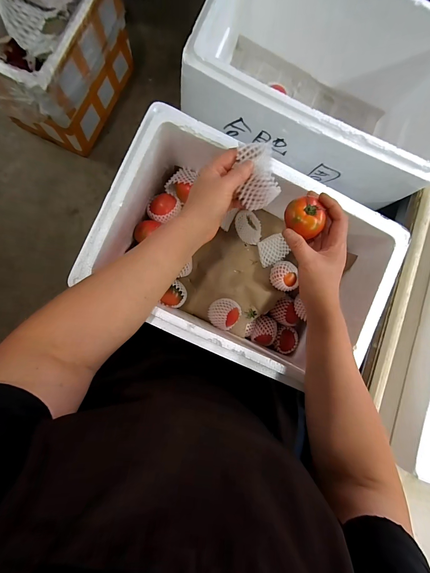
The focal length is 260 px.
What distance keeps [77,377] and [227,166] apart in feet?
1.044

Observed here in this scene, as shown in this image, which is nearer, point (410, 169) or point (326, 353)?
point (326, 353)

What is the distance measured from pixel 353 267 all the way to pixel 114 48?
1.215 metres

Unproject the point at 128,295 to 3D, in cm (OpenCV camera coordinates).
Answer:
(-10.2, 1.0, 31.3)

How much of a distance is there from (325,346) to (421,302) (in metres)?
0.254

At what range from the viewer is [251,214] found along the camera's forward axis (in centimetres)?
49.5

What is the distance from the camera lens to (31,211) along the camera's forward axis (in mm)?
1114

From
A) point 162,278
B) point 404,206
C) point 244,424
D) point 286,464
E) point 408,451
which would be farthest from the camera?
point 404,206

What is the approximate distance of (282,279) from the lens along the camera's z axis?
50.4 centimetres

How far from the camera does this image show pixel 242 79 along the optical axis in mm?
401

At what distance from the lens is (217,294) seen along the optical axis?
0.522m

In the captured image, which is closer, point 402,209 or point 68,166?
point 402,209

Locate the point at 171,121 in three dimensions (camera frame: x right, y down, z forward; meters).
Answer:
(-0.062, -0.235, 0.378)

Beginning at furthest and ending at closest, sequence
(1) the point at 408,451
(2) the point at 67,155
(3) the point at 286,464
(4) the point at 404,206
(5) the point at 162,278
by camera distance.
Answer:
(2) the point at 67,155 > (4) the point at 404,206 > (1) the point at 408,451 > (5) the point at 162,278 > (3) the point at 286,464

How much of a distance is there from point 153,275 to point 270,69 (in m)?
0.615

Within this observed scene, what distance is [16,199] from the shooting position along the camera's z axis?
1124 millimetres

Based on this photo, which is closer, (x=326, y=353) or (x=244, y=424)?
(x=244, y=424)

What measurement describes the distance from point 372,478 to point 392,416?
0.601 ft

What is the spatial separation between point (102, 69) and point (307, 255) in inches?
45.57

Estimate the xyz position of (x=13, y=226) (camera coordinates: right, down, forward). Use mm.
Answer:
(-857, -256, 1126)

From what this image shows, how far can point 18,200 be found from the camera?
1.119 m

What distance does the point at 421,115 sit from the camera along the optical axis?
1.672ft

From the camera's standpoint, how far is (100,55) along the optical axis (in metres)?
0.947
